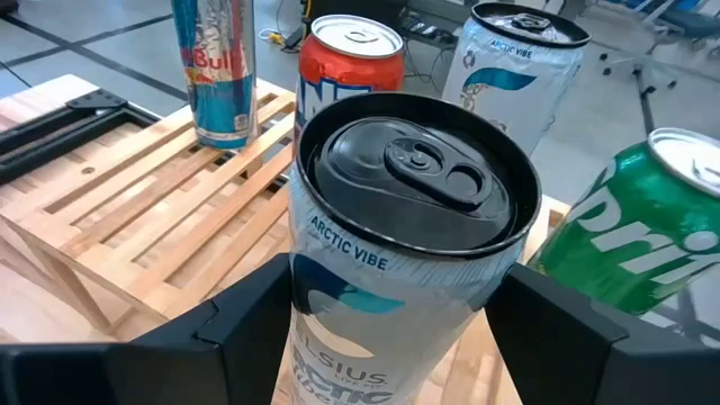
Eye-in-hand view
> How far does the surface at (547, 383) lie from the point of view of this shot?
Depth: 7.5 centimetres.
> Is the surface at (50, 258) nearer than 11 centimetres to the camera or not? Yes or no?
no
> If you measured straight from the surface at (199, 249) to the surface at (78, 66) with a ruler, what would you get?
248.2 centimetres
